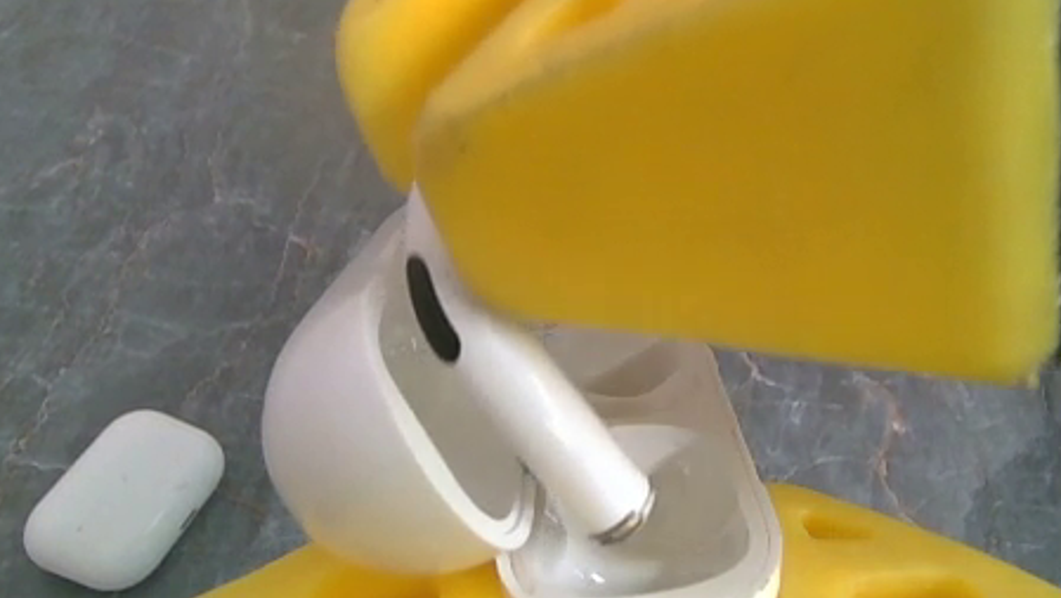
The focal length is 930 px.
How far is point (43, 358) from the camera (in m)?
0.36
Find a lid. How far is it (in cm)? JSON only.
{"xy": [393, 471], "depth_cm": 5.6}
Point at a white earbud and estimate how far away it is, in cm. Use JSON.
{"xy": [603, 495], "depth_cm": 6.3}
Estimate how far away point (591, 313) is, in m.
0.06
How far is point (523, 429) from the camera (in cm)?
6.2
